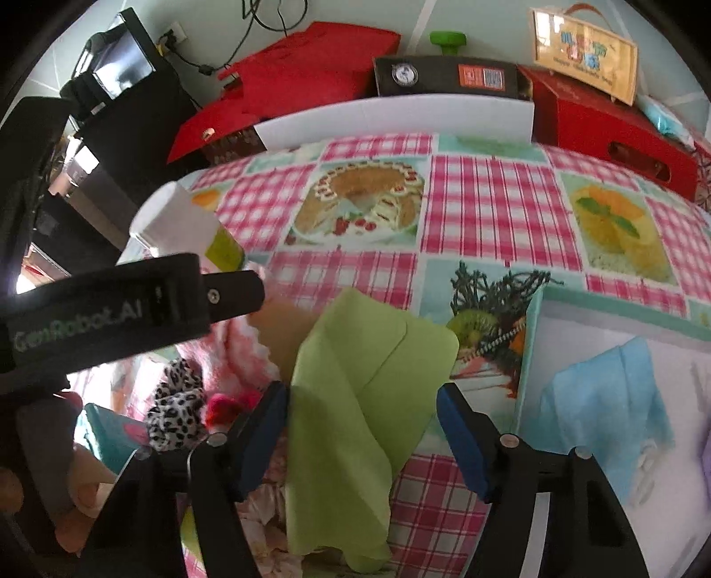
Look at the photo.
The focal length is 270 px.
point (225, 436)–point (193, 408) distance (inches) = 2.5
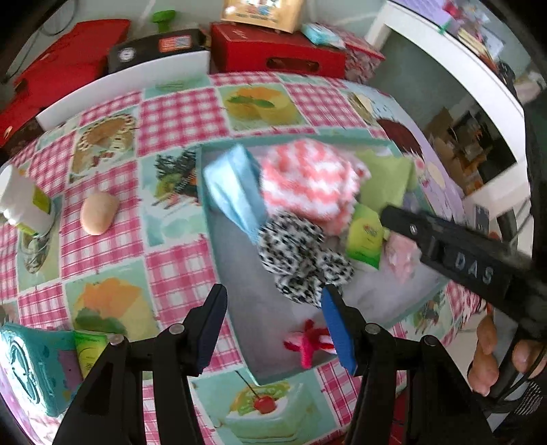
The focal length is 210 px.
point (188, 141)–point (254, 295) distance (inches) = 7.8
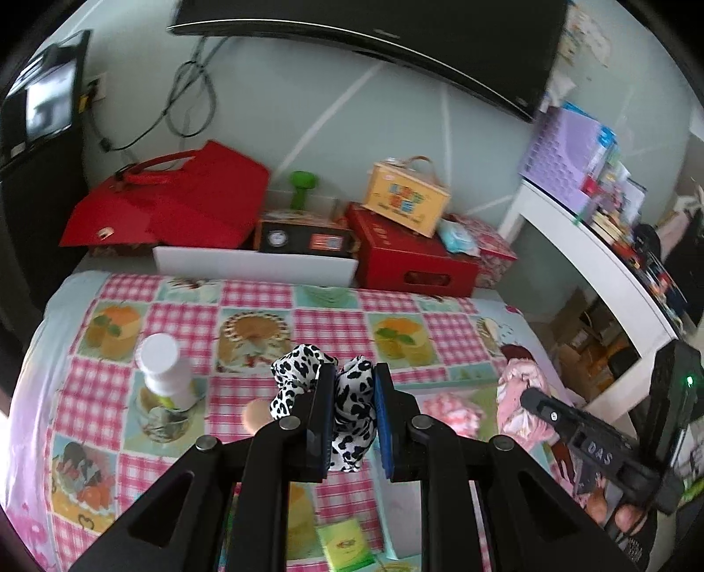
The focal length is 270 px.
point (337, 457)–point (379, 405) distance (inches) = 1.4
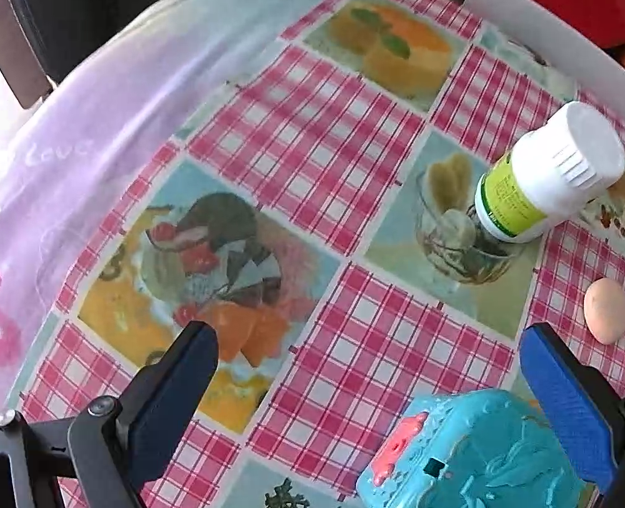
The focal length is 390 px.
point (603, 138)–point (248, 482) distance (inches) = 10.5
